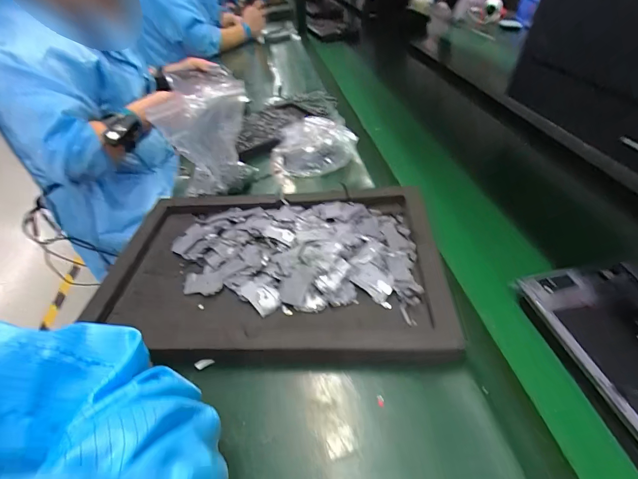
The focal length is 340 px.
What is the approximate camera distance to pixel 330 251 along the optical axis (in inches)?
16.88

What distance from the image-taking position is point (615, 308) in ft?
1.182

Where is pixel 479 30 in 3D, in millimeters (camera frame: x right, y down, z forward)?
(802, -1042, 1721)

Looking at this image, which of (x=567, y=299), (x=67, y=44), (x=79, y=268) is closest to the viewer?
(x=567, y=299)

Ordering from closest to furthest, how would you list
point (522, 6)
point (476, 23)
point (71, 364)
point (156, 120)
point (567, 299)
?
point (71, 364) → point (567, 299) → point (156, 120) → point (522, 6) → point (476, 23)

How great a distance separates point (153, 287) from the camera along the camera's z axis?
0.439 metres

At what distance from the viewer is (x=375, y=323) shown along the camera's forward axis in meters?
0.363

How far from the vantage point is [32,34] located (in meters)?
0.593

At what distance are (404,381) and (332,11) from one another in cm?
224.1

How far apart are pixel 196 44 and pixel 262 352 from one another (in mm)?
1181

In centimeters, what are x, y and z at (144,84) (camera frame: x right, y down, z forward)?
(-41.9, -37.3, 82.8)

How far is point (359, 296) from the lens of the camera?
39.6 centimetres

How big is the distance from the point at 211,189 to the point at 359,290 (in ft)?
1.056

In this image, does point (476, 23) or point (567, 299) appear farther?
point (476, 23)

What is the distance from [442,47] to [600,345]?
219.4cm

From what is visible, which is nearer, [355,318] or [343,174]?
[355,318]

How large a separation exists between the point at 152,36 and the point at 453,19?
1.548 m

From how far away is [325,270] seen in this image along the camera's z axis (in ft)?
1.347

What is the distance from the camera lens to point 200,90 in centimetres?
51.7

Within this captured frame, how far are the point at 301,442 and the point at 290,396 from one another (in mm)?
43

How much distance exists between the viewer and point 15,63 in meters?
0.599

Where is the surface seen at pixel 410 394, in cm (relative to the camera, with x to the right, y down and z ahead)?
(8.6, 14.5, 32.2)

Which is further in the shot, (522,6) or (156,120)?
(522,6)
